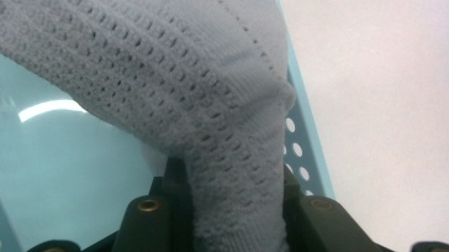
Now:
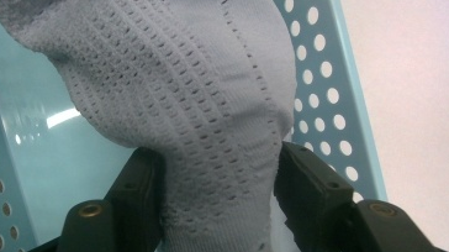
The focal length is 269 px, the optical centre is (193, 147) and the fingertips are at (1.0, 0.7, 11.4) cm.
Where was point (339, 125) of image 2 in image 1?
[291, 128]
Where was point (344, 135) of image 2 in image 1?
[295, 138]
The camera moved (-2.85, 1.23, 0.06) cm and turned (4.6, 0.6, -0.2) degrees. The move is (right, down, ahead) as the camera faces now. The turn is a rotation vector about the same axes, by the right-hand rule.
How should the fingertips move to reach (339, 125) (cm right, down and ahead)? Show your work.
Same point in image 1: (291, 128)
Lens distortion: small
With the camera's turn undone = (291, 128) rotated by (-4.6, -0.6, 0.2) degrees = (288, 150)
Parallax in x = 288 - 339 = -51 px
Pixels from centre = 288 - 193 = 95 px
Depth = (focal length × move right - pixels from centre × move ahead) / parallax = (269 × (-2.85) - 95 × 0.06) / (-51) = (-766.65 - 5.7) / (-51) = -772.35 / (-51) = 15.1 cm
Right of the camera = (x - centre x) × depth / focal length = (339 - 193) × 15.1 / 269 = 8.2 cm
Down from the camera = (y - centre y) × depth / focal length = (125 - 147) × 15.1 / 269 = -1.2 cm
From the fingertips = (right, down, depth) - fingertips = (8.2, -1.2, 15.1) - (1.0, 0.7, 11.4) = (7.2, -1.9, 3.7) cm
Between the fingers? no
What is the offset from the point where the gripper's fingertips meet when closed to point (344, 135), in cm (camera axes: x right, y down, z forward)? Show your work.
Same point in image 1: (295, 138)
Lens distortion: small
With the camera's turn undone = (295, 138) rotated by (-4.6, -0.6, 0.2) degrees = (292, 160)
Parallax in x = 292 - 344 = -52 px
Pixels from centre = 292 - 193 = 99 px
Depth = (focal length × move right - pixels from centre × move ahead) / parallax = (269 × (-2.85) - 99 × 0.06) / (-52) = (-766.65 - 5.94) / (-52) = -772.59 / (-52) = 14.9 cm
Right of the camera = (x - centre x) × depth / focal length = (344 - 193) × 14.9 / 269 = 8.4 cm
Down from the camera = (y - centre y) × depth / focal length = (135 - 147) × 14.9 / 269 = -0.7 cm
From the fingertips = (right, down, depth) - fingertips = (8.4, -0.7, 14.9) - (1.0, 0.7, 11.4) = (7.4, -1.4, 3.5) cm
Between the fingers? no
